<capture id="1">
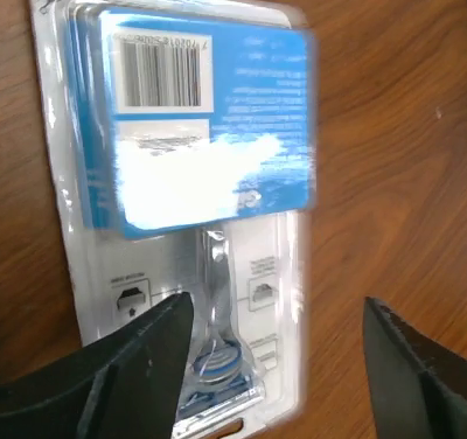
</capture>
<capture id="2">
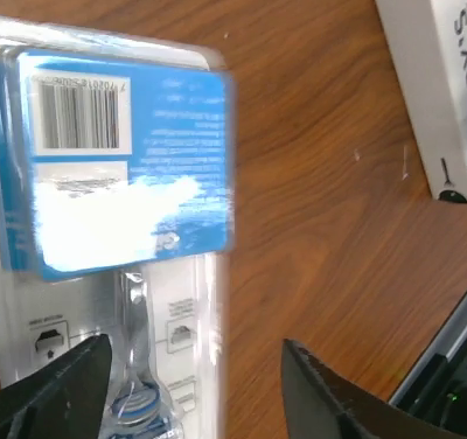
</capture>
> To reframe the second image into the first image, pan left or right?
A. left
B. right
A
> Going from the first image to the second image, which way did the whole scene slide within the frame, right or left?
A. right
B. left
B
